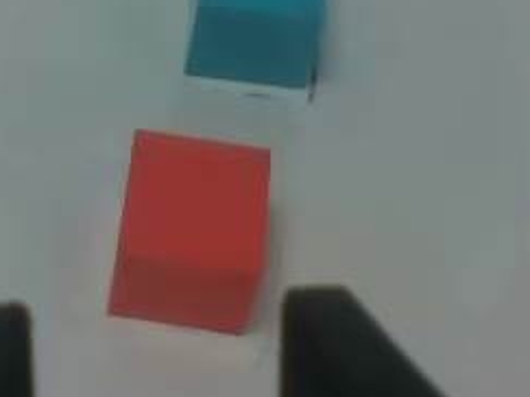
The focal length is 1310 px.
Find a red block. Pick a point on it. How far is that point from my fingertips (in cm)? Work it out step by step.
Where the fingertips would meet: pixel (142, 369), depth ≈ 12.0 cm
Red block: pixel (190, 262), depth ≈ 34.1 cm
Ahead = object depth - fingertip depth = 34.1 - 12.0 = 22.1 cm
Right of the fingertips ≈ 2.1 cm
Down from the fingertips ≈ 2.9 cm
Distance = sqrt(ahead^2 + right^2 + down^2) = sqrt(22.1^2 + 2.1^2 + 2.9^2) = 22.4 cm
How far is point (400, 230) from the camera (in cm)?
39.2
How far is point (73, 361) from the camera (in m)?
0.360
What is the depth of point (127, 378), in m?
0.357
